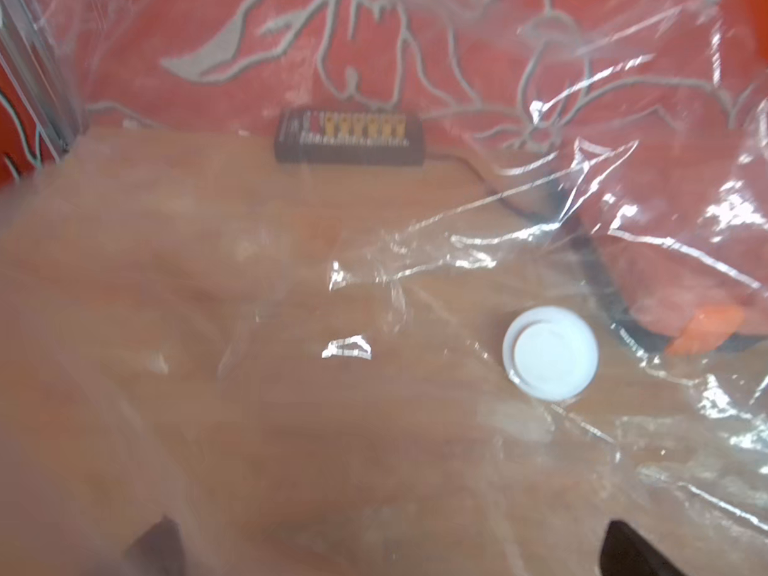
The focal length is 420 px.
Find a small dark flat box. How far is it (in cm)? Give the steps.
Pixel: (345, 136)
Opposite edges: (275, 134), (423, 139)
Span in pixels = √((423 − 275)² + (139 − 134)²) = 148 px
Physical span ≈ 14.4 cm
Depth = focal length × physical span / span in pixels = 420 × 14.4 / 148 = 40.9 cm
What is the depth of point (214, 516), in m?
0.21
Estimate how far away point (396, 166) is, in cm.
40.3
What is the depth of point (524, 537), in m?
0.22
